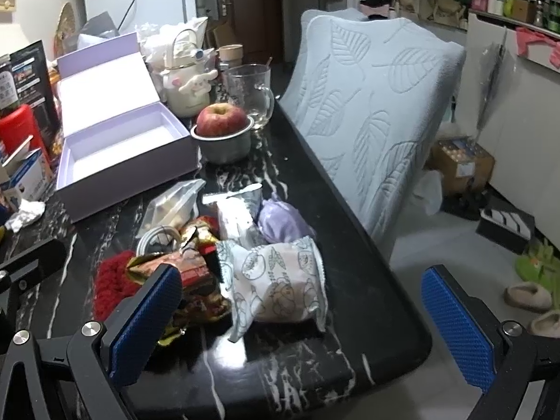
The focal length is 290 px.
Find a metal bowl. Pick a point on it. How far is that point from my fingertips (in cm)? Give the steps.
Where the fingertips would meet: pixel (304, 260), depth ≈ 12.9 cm
Metal bowl: pixel (230, 148), depth ≈ 40.3 cm
Forward = object depth − fingertip depth = 40.3 − 12.9 = 27.4 cm
Right of the fingertips ≈ -10.2 cm
Down from the fingertips ≈ -8.1 cm
Total distance = √(forward² + right² + down²) = √(27.4² + (-10.2)² + (-8.1)²) = 30.3 cm
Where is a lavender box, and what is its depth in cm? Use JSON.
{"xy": [125, 144], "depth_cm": 50.1}
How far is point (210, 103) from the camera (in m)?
0.659
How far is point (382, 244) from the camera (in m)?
0.486
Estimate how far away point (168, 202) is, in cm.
29.8
